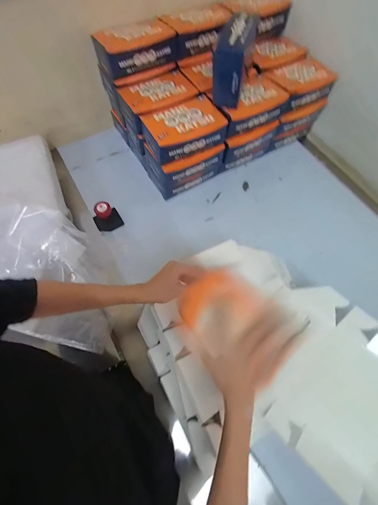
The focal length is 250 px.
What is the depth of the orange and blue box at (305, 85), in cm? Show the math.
Edges: (265, 72), (336, 79)
True span ≈ 19.0 cm
Apparent span = √((336 - 265)² + (79 - 72)²) = 71 px
Depth = focal length × true span / apparent span = 250 × 19.0 / 71 = 66.9 cm
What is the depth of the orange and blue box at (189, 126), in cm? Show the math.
Edges: (146, 143), (224, 115)
True span ≈ 19.5 cm
Apparent span = √((224 - 146)² + (143 - 115)²) = 83 px
Depth = focal length × true span / apparent span = 250 × 19.5 / 83 = 58.7 cm
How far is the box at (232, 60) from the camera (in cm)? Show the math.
Edges: (244, 12), (217, 107)
True span ≈ 21.8 cm
Apparent span = √((244 - 217)² + (107 - 12)²) = 99 px
Depth = focal length × true span / apparent span = 250 × 21.8 / 99 = 55.1 cm
